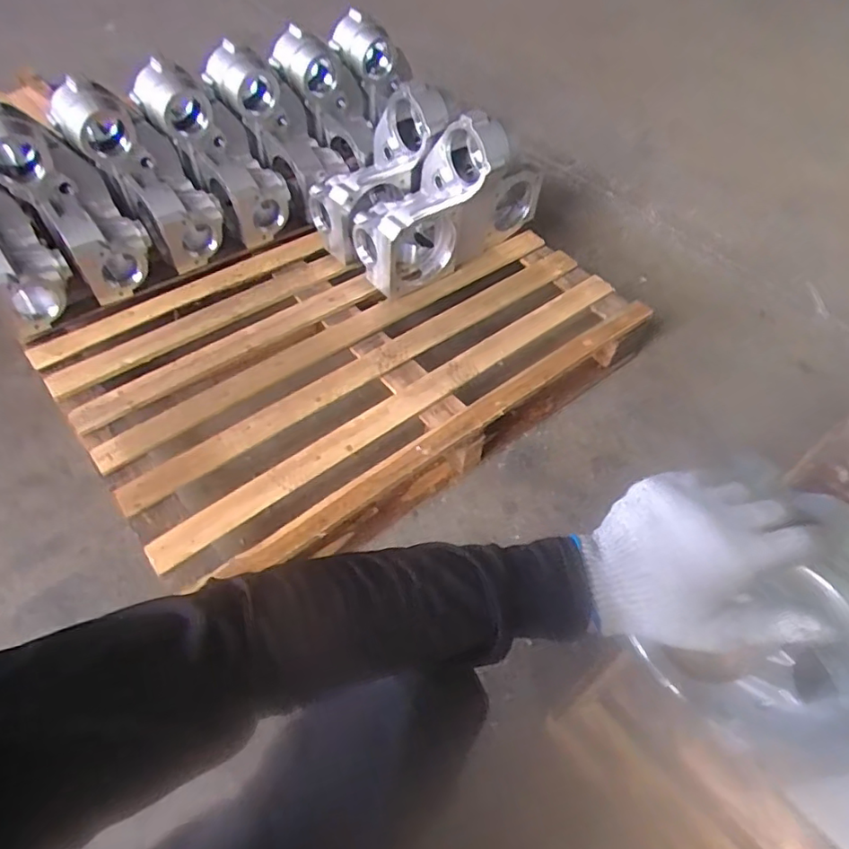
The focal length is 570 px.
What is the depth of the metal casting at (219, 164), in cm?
128.8
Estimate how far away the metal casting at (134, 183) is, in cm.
122.0
